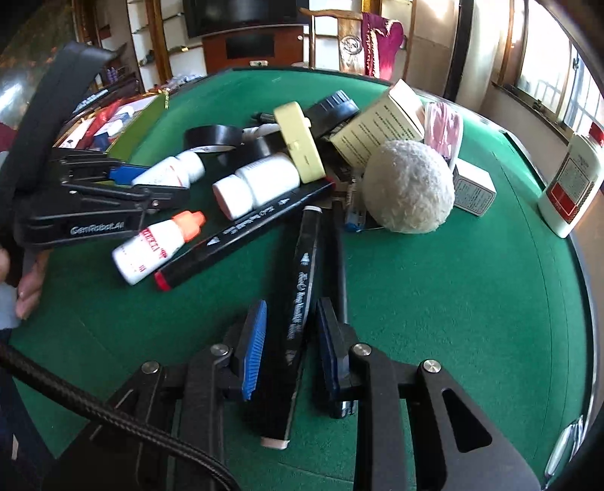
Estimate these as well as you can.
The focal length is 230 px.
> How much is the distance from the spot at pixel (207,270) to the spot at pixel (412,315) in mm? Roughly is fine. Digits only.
133
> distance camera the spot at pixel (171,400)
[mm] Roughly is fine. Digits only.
61
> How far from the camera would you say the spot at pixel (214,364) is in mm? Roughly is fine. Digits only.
69
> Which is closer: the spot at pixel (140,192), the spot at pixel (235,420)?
spot at pixel (235,420)
